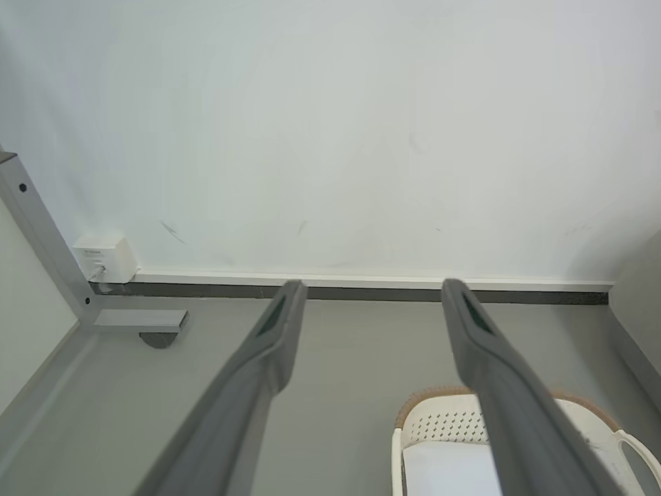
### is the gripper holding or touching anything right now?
No, the jaws are open with nothing between them.

### Report the depth value at the spot at pixel (x=123, y=361). Reply in plain English.
In this image, the depth of the spot at pixel (x=123, y=361) is roughly 667 millimetres.

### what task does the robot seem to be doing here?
No clear task is visible; the open, empty gripper is just facing a wall and floor.

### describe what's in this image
Two grey gripper fingers point toward a plain white wall and grey floor, with a cream-coloured basket-like item with a brown rim at the lower right, a white box on the wall at left, and panels at both sides.

